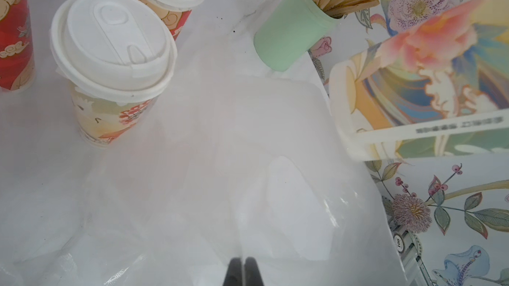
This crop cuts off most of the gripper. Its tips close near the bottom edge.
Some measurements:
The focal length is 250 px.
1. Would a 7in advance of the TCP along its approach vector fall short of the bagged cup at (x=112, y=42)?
no
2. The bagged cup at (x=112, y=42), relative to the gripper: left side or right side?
It's left for the bagged cup at (x=112, y=42).
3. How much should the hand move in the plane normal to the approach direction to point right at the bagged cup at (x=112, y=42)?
The gripper should go 3.8in left and 2.5in up.
